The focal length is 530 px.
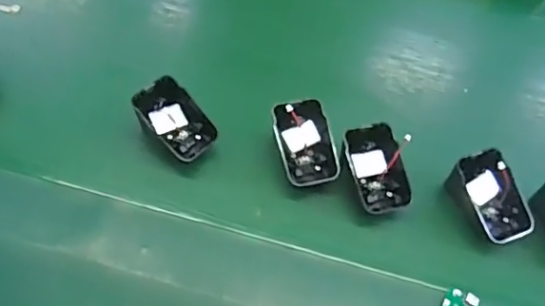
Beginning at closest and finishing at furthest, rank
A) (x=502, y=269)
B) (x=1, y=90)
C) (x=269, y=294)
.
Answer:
1. (x=269, y=294)
2. (x=502, y=269)
3. (x=1, y=90)

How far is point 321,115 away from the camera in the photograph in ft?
1.440

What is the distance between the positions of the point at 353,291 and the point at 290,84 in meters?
0.440

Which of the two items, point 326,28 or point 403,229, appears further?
point 326,28

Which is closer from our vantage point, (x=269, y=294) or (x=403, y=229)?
(x=269, y=294)

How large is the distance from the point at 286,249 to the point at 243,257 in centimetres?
3.1

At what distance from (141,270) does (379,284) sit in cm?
17.1

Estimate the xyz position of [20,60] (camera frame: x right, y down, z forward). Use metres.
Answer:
(-0.255, -0.094, 0.524)

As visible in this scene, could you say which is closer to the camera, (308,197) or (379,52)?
(308,197)

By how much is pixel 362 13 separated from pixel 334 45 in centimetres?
6.0

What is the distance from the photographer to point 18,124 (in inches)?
20.77

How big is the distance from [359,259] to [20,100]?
365 mm

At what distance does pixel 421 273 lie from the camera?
42.9cm

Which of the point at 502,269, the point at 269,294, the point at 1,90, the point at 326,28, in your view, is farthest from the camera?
the point at 326,28

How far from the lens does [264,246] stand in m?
0.383

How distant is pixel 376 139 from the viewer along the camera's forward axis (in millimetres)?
434

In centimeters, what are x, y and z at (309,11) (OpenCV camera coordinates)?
(5.2, -20.0, 73.9)

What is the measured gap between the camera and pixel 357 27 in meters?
0.758

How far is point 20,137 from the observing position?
530 millimetres

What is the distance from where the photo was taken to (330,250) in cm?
43.0

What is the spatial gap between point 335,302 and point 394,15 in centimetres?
49.4

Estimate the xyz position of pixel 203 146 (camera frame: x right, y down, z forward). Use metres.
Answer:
(-0.058, -0.006, 0.439)

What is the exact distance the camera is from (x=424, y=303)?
0.390 metres
